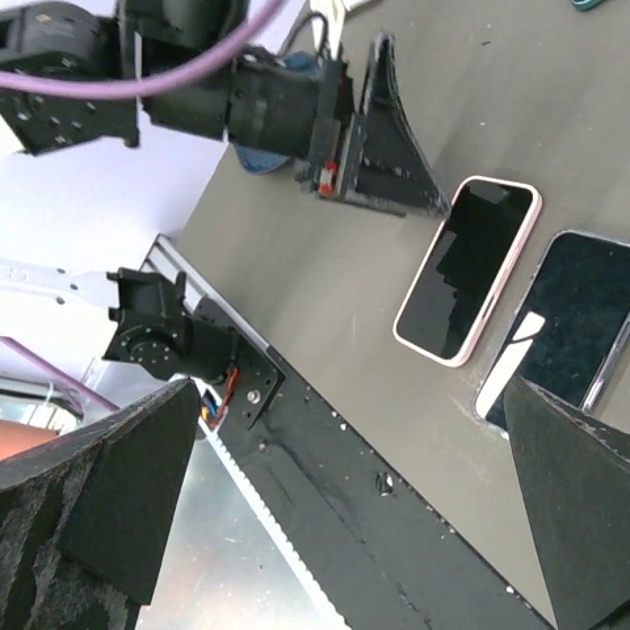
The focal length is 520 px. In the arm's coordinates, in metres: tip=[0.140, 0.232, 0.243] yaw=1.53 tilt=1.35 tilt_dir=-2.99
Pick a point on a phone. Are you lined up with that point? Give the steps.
Phone: at (462, 274)
Where the gripper would land if it went straight down: (591, 469)
Error right in the image ≈ -0.070 m
Error up in the image ≈ 0.153 m
Image right, in the arm's axes = (cos(yaw), sin(yaw)) = (cos(1.53), sin(1.53)) = (0.041, 0.999)
Image up, in the arm's axes = (-sin(yaw), cos(yaw)) = (-0.999, 0.041)
Move = error right × image right + error up × image up = -0.070 × (0.041, 0.999) + 0.153 × (-0.999, 0.041) = (-0.156, -0.064) m
Goal = tip + move = (0.140, 0.232) + (-0.156, -0.064) = (-0.016, 0.168) m
Distance to move = √((-0.156)² + (-0.064)²) = 0.169 m
Lined up (within 0.02 m)? 0.169 ≥ 0.02, so no
